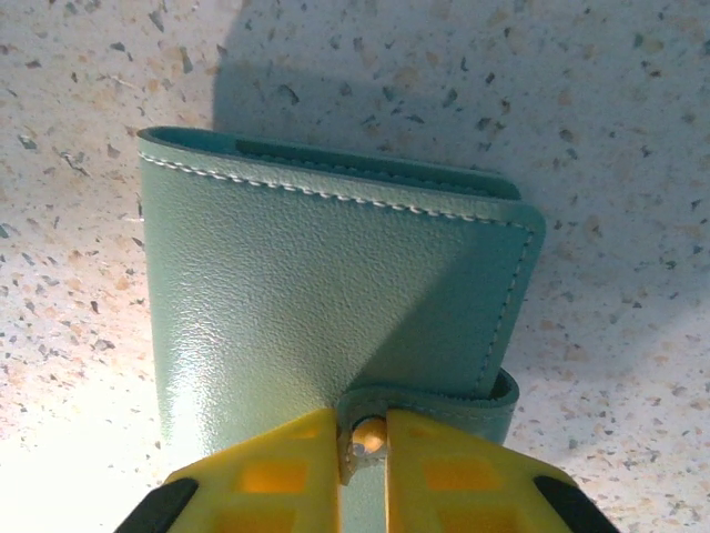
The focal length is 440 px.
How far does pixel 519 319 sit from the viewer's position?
9.7 centimetres

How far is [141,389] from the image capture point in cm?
12.4

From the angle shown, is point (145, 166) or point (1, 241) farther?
point (1, 241)

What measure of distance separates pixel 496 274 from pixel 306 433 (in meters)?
0.04

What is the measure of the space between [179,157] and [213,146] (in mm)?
11

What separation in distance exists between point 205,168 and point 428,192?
0.127 ft

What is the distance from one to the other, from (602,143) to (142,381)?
127mm

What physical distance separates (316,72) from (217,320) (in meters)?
0.05

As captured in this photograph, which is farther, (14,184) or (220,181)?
(14,184)

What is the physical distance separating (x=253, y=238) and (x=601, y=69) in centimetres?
6.9

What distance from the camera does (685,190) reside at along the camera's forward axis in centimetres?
8.1

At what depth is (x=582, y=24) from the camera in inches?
2.90

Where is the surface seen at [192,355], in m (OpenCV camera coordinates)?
(-0.035, 0.018, 0.093)

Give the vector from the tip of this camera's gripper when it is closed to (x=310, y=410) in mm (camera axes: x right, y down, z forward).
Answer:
(-11, -5, 1)

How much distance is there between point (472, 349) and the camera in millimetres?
83

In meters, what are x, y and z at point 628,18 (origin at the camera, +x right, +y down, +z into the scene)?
(0.046, -0.043, 0.072)

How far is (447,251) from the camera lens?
0.07 m

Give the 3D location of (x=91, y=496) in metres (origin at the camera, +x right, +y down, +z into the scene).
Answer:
(-0.091, 0.078, 0.148)

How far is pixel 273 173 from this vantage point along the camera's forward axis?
7.4cm

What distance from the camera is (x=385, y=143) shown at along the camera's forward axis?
0.09 meters

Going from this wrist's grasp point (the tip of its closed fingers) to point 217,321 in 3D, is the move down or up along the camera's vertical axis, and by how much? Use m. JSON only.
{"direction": "up", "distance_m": 0.024}

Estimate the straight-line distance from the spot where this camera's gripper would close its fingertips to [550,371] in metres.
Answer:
0.05

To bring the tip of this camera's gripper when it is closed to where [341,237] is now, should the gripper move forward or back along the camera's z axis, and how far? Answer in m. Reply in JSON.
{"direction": "back", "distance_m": 0.017}

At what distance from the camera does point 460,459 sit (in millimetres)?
70

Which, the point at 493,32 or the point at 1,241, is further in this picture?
the point at 1,241
